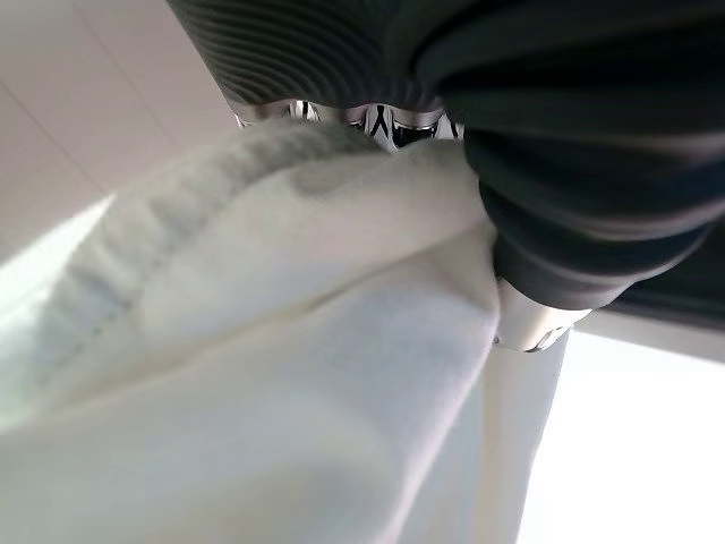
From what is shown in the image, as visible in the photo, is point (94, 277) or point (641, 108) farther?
point (94, 277)

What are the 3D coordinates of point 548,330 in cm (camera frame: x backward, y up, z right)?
(-8.1, -0.8, 4.1)

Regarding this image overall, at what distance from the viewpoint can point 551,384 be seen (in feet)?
0.38

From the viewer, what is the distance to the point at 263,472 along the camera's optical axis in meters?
0.08

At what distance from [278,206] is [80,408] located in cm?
5.4

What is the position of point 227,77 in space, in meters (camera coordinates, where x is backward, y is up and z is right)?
(-0.080, 0.048, -0.031)

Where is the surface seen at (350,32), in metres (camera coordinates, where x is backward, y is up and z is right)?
(-0.061, 0.045, -0.003)

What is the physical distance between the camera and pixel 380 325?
78 millimetres

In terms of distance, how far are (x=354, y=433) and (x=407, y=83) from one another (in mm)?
76

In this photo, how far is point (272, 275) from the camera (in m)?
0.08

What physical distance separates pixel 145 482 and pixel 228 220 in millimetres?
61

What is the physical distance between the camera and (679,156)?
1.87 inches

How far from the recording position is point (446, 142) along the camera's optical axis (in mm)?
79

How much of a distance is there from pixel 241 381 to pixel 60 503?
0.140ft

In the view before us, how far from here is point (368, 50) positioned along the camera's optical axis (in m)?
0.06

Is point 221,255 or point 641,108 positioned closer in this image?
point 641,108

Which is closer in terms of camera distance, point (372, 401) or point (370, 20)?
point (370, 20)

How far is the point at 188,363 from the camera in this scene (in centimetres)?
7.9

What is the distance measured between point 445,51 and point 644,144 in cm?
3.2

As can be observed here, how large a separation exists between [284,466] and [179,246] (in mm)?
54

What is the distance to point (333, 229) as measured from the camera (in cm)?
7.6
